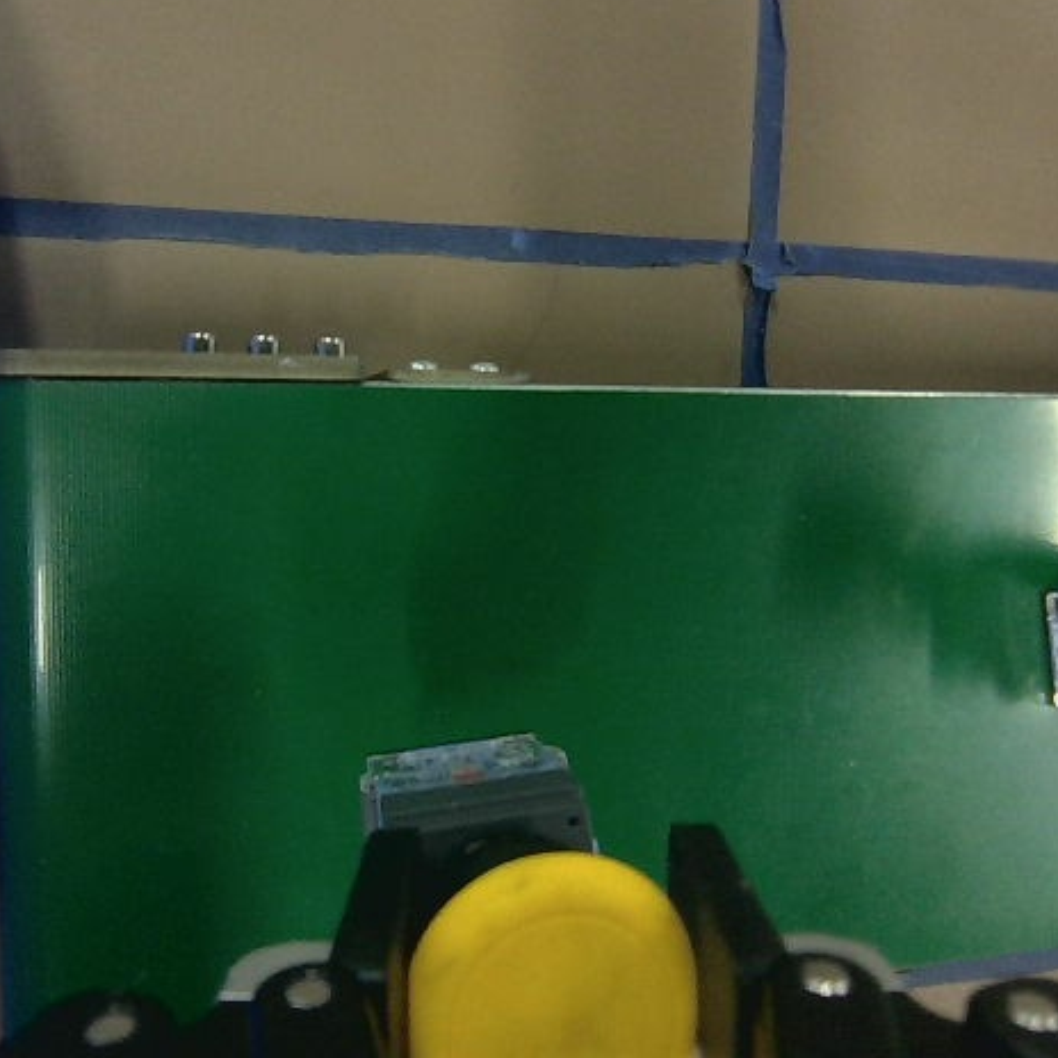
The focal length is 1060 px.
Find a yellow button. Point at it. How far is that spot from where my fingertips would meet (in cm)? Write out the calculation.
Where the fingertips would meet: pixel (539, 894), depth: about 16.0 cm
Yellow button: pixel (559, 956), depth: about 13.2 cm
Ahead = object depth - fingertip depth = 13.2 - 16.0 = -2.8 cm
Right of the fingertips: about 0.0 cm
Down from the fingertips: about -0.2 cm
Straight-line distance = sqrt(ahead^2 + right^2 + down^2) = sqrt((-2.8)^2 + 0.0^2 + (-0.2)^2) = 2.8 cm
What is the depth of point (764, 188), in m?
0.33
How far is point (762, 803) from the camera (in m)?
0.26
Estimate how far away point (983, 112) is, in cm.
34.7
